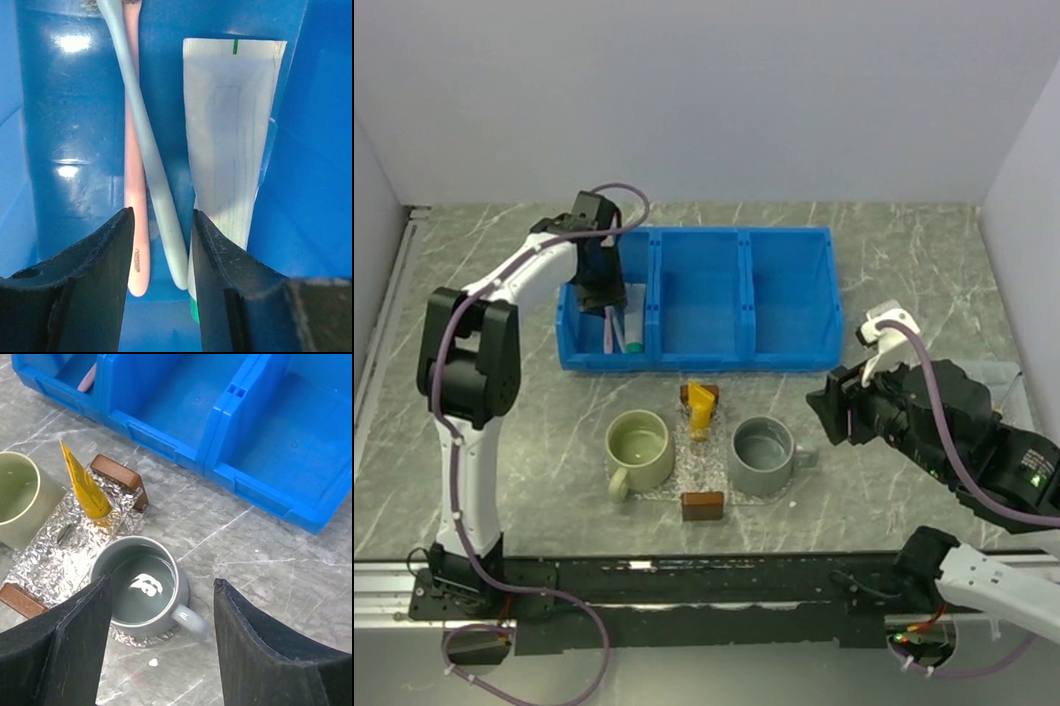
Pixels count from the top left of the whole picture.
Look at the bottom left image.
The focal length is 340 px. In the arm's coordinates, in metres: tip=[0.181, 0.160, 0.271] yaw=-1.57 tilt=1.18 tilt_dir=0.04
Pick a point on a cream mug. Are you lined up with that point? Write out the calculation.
Cream mug: at (4, 491)
Going straight down, the gripper lands at: (186, 619)
Error right in the image ≈ -0.232 m
Error up in the image ≈ 0.163 m
Image right, in the arm's axes = (cos(yaw), sin(yaw)) = (cos(-1.57), sin(-1.57)) = (0.001, -1.000)
Image up, in the arm's axes = (-sin(yaw), cos(yaw)) = (1.000, 0.001)
Move = error right × image right + error up × image up = -0.232 × (0.001, -1.000) + 0.163 × (1.000, 0.001) = (0.163, 0.232) m
New position = tip + move = (0.181, 0.160) + (0.163, 0.232) = (0.344, 0.392) m
Distance to move = √(0.163² + 0.232²) = 0.284 m
Lined up (within 0.02 m)? 0.284 ≥ 0.02, so no
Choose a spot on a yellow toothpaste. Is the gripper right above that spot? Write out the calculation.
Yellow toothpaste: at (86, 487)
Going straight down, the gripper lands at: (186, 619)
Error right in the image ≈ -0.091 m
Error up in the image ≈ 0.119 m
Image right, in the arm's axes = (cos(yaw), sin(yaw)) = (cos(-1.57), sin(-1.57)) = (0.001, -1.000)
Image up, in the arm's axes = (-sin(yaw), cos(yaw)) = (1.000, 0.001)
Move = error right × image right + error up × image up = -0.091 × (0.001, -1.000) + 0.119 × (1.000, 0.001) = (0.119, 0.091) m
New position = tip + move = (0.181, 0.160) + (0.119, 0.091) = (0.300, 0.251) m
Distance to move = √(0.119² + 0.091²) = 0.150 m
Lined up (within 0.02 m)? 0.150 ≥ 0.02, so no
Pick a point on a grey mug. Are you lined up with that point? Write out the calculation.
Grey mug: at (141, 577)
Going straight down, the gripper lands at: (186, 619)
Error right in the image ≈ -0.060 m
Error up in the image ≈ 0.059 m
Image right, in the arm's axes = (cos(yaw), sin(yaw)) = (cos(-1.57), sin(-1.57)) = (0.001, -1.000)
Image up, in the arm's axes = (-sin(yaw), cos(yaw)) = (1.000, 0.001)
Move = error right × image right + error up × image up = -0.060 × (0.001, -1.000) + 0.059 × (1.000, 0.001) = (0.059, 0.060) m
New position = tip + move = (0.181, 0.160) + (0.059, 0.060) = (0.240, 0.220) m
Distance to move = √(0.059² + 0.060²) = 0.084 m
Lined up (within 0.02 m)? 0.084 ≥ 0.02, so no
